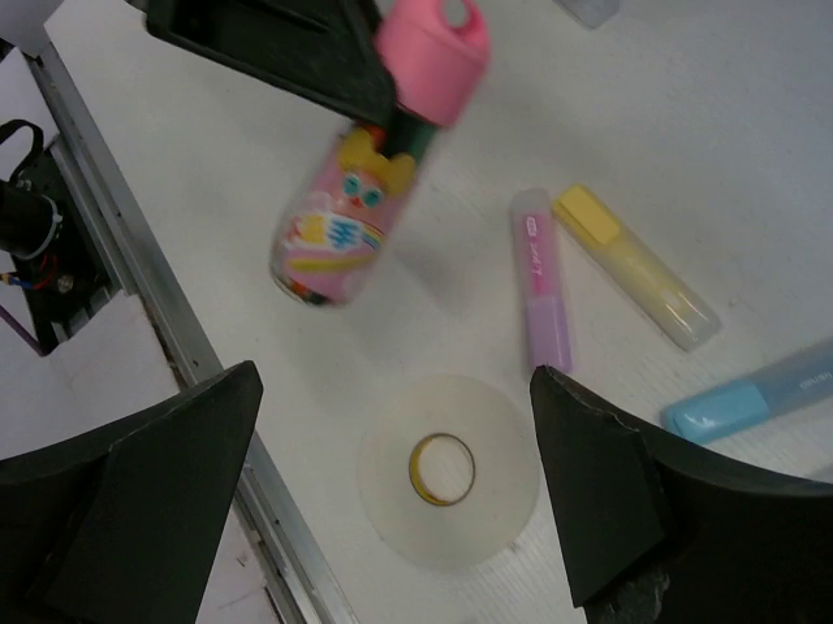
Q: If the blue highlighter @ (794, 382) were pushed directly away from the pink cap @ (435, 59), would it move to the right or left in the image?
A: right
Q: If a scanner bar swept this photo starting at its right side, which would it pass over later, the yellow highlighter @ (657, 291) or the pink cap @ (435, 59)?
A: the pink cap
Q: If motion from the blue highlighter @ (794, 382)'s position to the yellow highlighter @ (657, 291)'s position continued one more equal step, would it end up to the left or right of the yellow highlighter @ (657, 291)?
A: left
Q: For which would a laser rangefinder at the camera measure a shorter light flight time: the yellow highlighter @ (657, 291) or the pink cap @ (435, 59)?
A: the pink cap
Q: Does the pink cap @ (435, 59) fall short of being as far from the camera as the yellow highlighter @ (657, 291)?
A: yes
Q: Picture a shutter sliding up over the image from the bottom. Which gets covered first: the yellow highlighter @ (657, 291) or the pink cap @ (435, 59)?
A: the yellow highlighter
